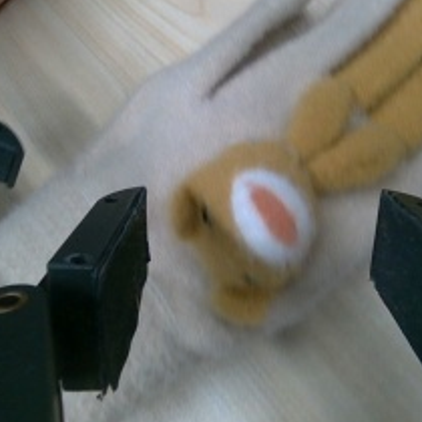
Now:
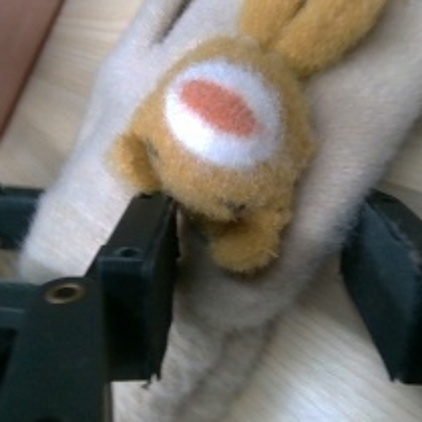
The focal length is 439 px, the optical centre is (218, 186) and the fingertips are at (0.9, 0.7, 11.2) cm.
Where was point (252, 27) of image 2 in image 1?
[298, 142]
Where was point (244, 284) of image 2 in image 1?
[229, 329]
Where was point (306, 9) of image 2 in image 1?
[339, 147]
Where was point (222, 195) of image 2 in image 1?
[251, 275]
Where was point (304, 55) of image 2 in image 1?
[326, 181]
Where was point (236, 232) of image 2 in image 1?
[240, 295]
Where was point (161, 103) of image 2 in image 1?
[229, 188]
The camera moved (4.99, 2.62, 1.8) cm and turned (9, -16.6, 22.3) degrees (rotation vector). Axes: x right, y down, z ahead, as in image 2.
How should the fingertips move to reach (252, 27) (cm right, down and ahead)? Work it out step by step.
Same point in image 1: (298, 142)
Lens distortion: small
With the camera's turn undone = (298, 142) rotated by (-9, 16.6, -22.3) degrees = (424, 153)
Disparity in x = 424 - 252 = 172 px
Pixels from centre = 424 - 218 = 206 px
Depth = (focal length * move right - pixels from centre * move ahead) / disparity = (439 * 4.99 - 206 * 1.8) / 172 = (2190.61 - 370.8) / 172 = 1819.81 / 172 = 10.6 cm
Right of the camera = (x - centre x) * depth / focal length = (252 - 218) * 10.6 / 439 = 0.8 cm
Down from the camera = (y - centre y) * depth / focal length = (27 - 186) * 10.6 / 439 = -3.8 cm
From the fingertips = (right, down, depth) - fingertips = (0.8, -3.8, 10.6) - (0.9, 0.7, 11.2) = (-0.1, -4.5, -0.6) cm
Between the fingers? no
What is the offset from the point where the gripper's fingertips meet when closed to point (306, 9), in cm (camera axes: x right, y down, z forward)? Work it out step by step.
Same point in image 1: (339, 147)
Lens distortion: small
With the camera's turn undone = (339, 147) rotated by (-9, 16.6, -22.3) degrees = (473, 140)
Disparity in x = 473 - 306 = 167 px
Pixels from centre = 473 - 218 = 255 px
Depth = (focal length * move right - pixels from centre * move ahead) / disparity = (439 * 4.99 - 255 * 1.8) / 167 = (2190.61 - 459) / 167 = 1731.61 / 167 = 10.4 cm
Right of the camera = (x - centre x) * depth / focal length = (306 - 218) * 10.4 / 439 = 2.1 cm
Down from the camera = (y - centre y) * depth / focal length = (9 - 186) * 10.4 / 439 = -4.2 cm
From the fingertips = (right, down, depth) - fingertips = (2.1, -4.2, 10.4) - (0.9, 0.7, 11.2) = (1.2, -4.9, -0.8) cm
Between the fingers? no
